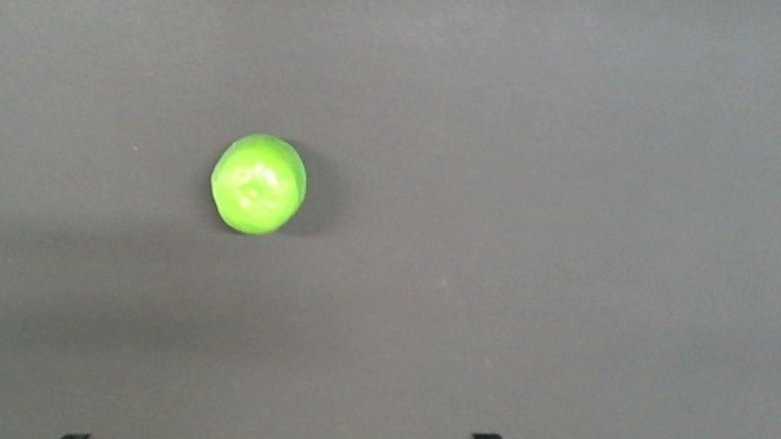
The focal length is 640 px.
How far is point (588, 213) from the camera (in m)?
0.545
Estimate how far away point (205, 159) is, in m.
0.543
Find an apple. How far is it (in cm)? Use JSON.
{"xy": [261, 182], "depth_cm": 47.4}
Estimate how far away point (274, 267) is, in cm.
56.4
